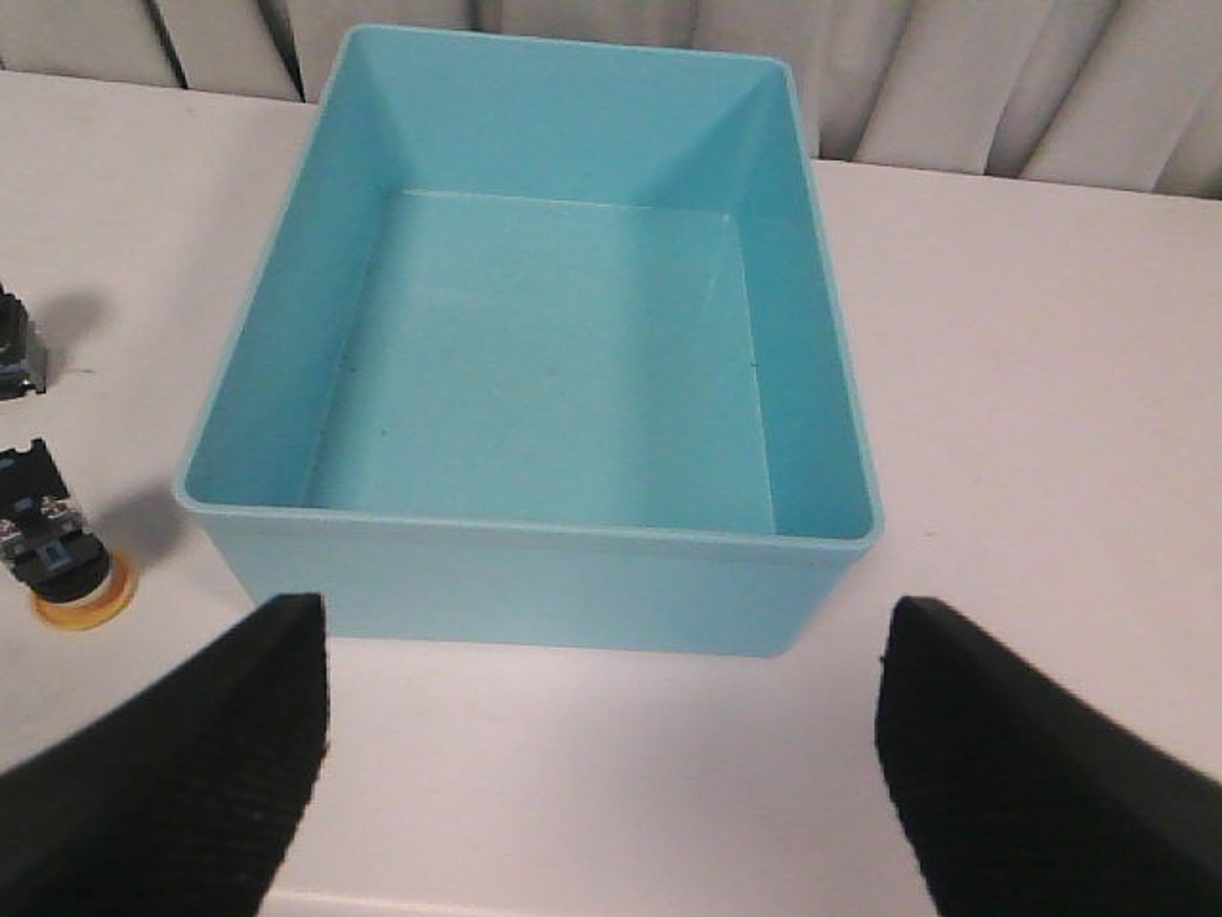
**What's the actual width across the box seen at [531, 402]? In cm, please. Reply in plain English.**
The box seen at [531, 402] is approximately 23.5 cm in width.

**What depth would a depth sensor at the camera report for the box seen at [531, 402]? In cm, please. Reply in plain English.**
The distance from the camera to the box seen at [531, 402] is 47.6 cm.

